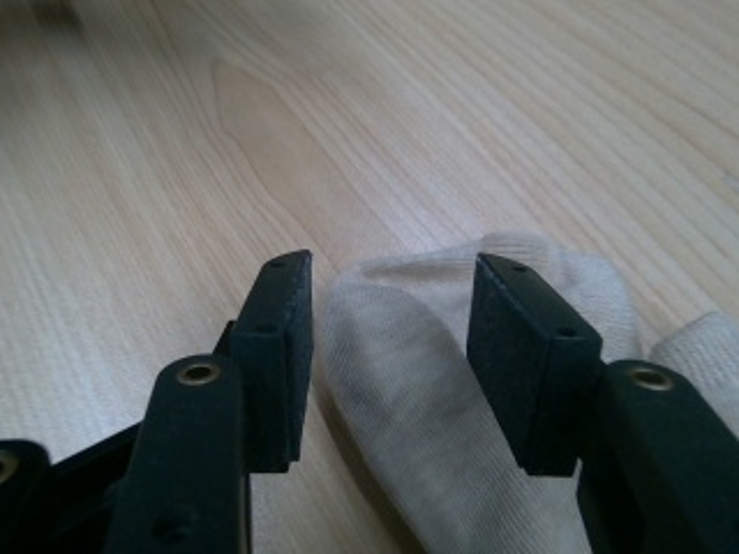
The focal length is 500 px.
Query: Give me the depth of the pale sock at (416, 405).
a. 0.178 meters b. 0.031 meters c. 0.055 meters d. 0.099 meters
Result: d. 0.099 meters
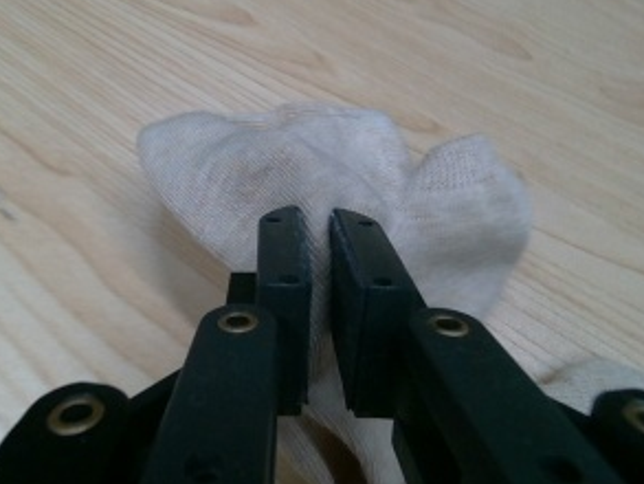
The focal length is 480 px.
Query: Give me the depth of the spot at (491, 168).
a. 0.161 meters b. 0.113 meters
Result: b. 0.113 meters
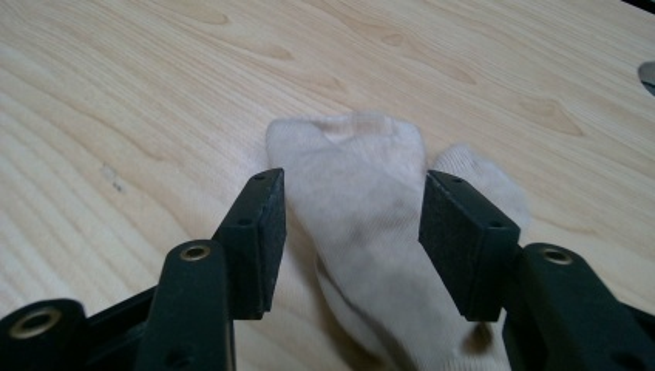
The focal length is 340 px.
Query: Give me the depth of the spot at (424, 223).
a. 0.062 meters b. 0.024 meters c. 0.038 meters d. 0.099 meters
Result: d. 0.099 meters
